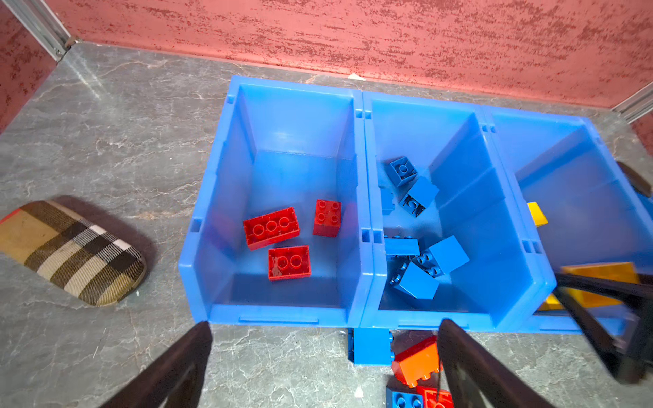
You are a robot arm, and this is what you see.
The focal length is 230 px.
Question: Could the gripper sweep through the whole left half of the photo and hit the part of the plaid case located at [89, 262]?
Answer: yes

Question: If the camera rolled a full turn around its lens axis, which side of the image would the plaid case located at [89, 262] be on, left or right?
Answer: left

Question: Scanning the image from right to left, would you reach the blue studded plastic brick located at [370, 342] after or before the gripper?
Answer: before

